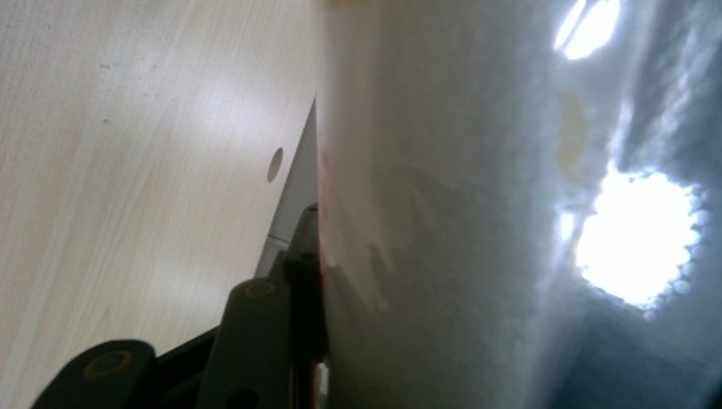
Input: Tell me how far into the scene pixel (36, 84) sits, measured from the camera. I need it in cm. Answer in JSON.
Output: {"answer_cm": 14.5}
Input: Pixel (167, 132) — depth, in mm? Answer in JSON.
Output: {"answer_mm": 240}
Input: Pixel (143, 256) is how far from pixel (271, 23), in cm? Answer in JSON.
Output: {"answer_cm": 22.1}
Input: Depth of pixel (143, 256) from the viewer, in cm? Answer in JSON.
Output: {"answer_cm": 27.0}
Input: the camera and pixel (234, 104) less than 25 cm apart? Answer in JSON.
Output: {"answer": false}
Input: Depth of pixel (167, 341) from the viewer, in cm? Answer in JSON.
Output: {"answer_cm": 38.0}
